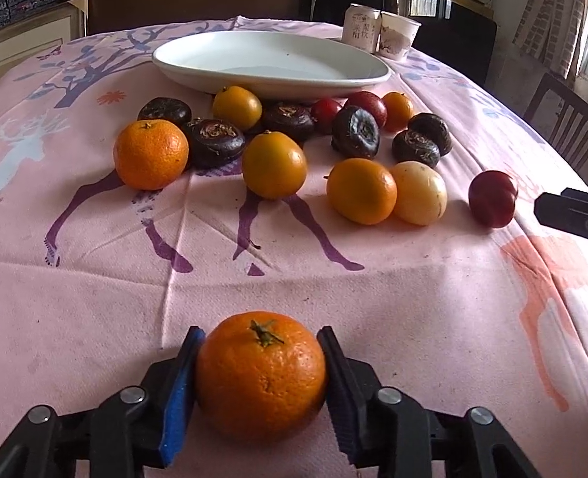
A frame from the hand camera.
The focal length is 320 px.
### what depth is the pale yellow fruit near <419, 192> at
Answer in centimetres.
17.6

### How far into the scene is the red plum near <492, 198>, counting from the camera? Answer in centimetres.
18.9

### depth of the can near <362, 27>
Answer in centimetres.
45.7

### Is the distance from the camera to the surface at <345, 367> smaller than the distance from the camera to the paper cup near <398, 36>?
Yes.

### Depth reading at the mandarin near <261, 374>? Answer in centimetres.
8.3

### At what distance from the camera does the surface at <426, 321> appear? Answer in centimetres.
14.0

